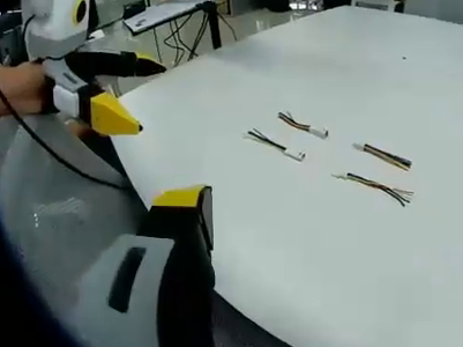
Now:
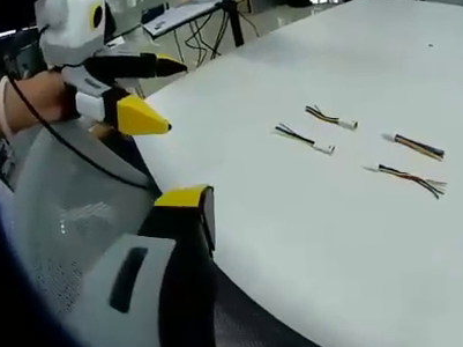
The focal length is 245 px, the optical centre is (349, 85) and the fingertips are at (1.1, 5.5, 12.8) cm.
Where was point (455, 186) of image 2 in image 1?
[422, 196]
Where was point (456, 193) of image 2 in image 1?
[423, 202]
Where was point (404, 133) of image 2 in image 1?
[373, 143]
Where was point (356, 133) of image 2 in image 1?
[326, 141]
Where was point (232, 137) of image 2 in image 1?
[206, 139]
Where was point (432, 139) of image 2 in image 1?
[400, 149]
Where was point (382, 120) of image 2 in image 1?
[352, 130]
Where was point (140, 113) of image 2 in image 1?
[113, 113]
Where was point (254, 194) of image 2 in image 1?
[227, 197]
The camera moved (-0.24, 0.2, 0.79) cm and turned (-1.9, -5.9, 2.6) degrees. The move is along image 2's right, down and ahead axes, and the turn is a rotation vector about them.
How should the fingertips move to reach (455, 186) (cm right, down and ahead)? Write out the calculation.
Same point in image 1: (422, 196)
Lens distortion: too large to triangulate
Estimated depth ~ 22.9 cm
Right of the camera ~ 11.4 cm
Down from the camera ~ 10.9 cm
Offset = (right, down, depth) - fingertips = (11.4, 10.9, 22.9) - (1.1, 5.5, 12.8) = (10.3, 5.4, 10.1) cm
Between the fingers? no
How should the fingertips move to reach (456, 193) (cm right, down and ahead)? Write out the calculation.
Same point in image 1: (423, 202)
Lens distortion: too large to triangulate
Estimated depth ~ 22.1 cm
Right of the camera ~ 11.3 cm
Down from the camera ~ 11.4 cm
Offset = (right, down, depth) - fingertips = (11.3, 11.4, 22.1) - (1.1, 5.5, 12.8) = (10.2, 5.9, 9.3) cm
Between the fingers? no
